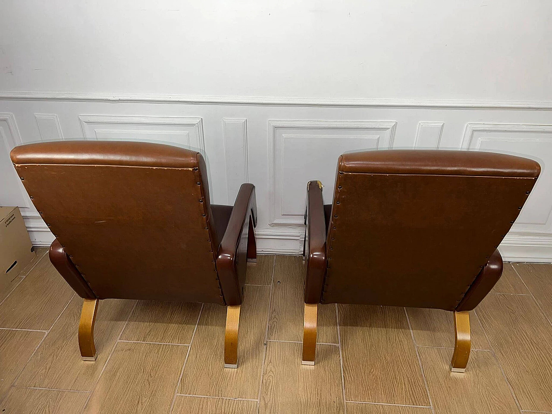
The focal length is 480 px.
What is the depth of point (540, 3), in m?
1.784
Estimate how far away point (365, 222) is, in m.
1.441
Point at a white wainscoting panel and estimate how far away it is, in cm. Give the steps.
Location: (312, 160)
Endpoints: (268, 195), (394, 121)
Apparent size = √((394 - 268)² + (195 - 121)²) = 146 px
Real size ≈ 65.2 cm
Distance from the camera = focal length · real size / apparent size = 480 · 65.2 / 146 = 214.4 cm
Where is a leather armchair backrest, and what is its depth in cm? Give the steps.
Location: (420, 224)
Endpoints: (327, 269), (539, 166)
Apparent size = √((539 - 327)² + (269 - 166)²) = 236 px
Real size ≈ 70.4 cm
Distance from the camera = focal length · real size / apparent size = 480 · 70.4 / 236 = 143.2 cm
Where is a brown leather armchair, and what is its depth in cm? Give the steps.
Location: (139, 227)
Endpoints: (10, 155), (244, 281)
Apparent size = √((244 - 10)² + (281 - 155)²) = 266 px
Real size ≈ 83.8 cm
Distance from the camera = focal length · real size / apparent size = 480 · 83.8 / 266 = 151.2 cm
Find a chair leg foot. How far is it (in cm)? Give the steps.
Location: (231, 337)
Endpoints: (230, 368), (234, 305)
Apparent size = √((234 - 230)² + (368 - 305)²) = 63 px
Real size ≈ 23.7 cm
Distance from the camera = focal length · real size / apparent size = 480 · 23.7 / 63 = 180.6 cm
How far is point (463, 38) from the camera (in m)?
1.851
